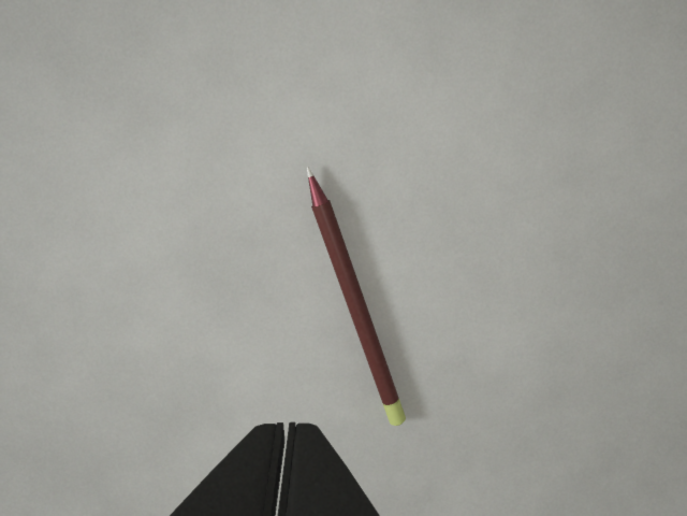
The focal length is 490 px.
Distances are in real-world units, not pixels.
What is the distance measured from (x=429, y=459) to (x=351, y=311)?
0.085 m

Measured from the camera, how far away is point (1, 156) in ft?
0.583

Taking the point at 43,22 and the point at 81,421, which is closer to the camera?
the point at 43,22

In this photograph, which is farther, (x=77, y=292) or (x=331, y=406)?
(x=331, y=406)

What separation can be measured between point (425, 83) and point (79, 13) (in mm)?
122

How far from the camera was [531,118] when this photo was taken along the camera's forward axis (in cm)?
18.3

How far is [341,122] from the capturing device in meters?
0.180

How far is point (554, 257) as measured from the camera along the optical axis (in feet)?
0.654

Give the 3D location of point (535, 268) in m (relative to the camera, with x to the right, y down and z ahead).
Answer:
(0.079, 0.004, 0.200)

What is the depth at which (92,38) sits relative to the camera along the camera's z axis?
0.552 feet

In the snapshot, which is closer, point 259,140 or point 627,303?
point 259,140

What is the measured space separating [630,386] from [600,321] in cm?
3.7

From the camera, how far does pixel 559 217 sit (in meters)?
0.195

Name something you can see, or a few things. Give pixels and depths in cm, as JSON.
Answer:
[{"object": "pen", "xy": [355, 301], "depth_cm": 19.2}]

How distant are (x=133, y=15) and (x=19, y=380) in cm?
15.2

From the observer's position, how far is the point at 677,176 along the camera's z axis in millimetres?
192

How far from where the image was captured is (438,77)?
17.8 cm

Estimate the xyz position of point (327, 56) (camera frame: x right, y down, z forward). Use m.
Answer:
(-0.006, -0.072, 0.174)
